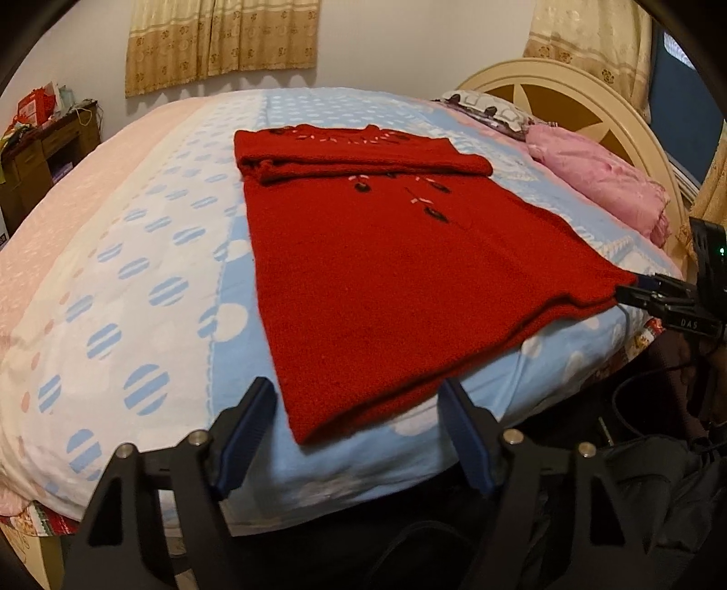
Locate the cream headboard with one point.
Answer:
(568, 86)

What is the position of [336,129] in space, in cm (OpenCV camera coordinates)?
(-3.8, -34.9, 45.5)

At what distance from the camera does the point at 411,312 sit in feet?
0.48

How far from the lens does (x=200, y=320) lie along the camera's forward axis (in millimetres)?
143

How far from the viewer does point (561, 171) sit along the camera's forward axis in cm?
59.5

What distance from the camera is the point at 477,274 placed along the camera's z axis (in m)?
0.18

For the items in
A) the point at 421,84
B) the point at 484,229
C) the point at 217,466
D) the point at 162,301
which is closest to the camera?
the point at 217,466

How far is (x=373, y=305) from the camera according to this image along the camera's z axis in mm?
149

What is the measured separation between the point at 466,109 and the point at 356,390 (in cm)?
149.2

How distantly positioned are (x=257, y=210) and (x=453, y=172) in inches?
11.32

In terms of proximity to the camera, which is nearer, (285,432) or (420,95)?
(285,432)

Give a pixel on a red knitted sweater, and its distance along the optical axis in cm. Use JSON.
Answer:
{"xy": [386, 272], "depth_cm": 17.1}

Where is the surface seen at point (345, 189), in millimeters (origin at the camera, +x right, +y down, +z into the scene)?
(-10, -123, 266)

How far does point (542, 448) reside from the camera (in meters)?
0.06

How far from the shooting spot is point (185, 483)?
4.9cm

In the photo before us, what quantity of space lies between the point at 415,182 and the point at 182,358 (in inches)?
11.81

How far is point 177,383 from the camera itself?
0.374 ft

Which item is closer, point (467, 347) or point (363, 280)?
point (467, 347)
